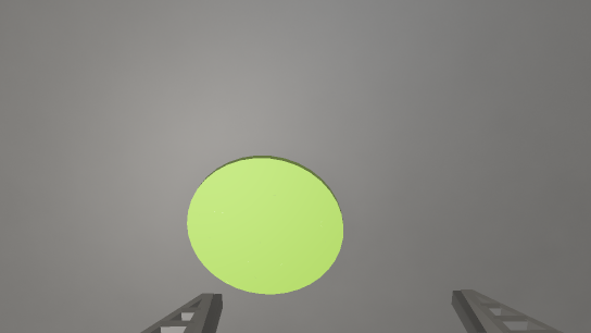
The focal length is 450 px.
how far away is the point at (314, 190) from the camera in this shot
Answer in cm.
roughly 24.8 cm
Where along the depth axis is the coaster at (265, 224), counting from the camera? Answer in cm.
roughly 25.8 cm
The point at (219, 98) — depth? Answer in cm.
roughly 23.4 cm
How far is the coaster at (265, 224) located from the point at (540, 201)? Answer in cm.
roughly 15.4 cm
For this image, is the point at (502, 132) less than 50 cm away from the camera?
yes
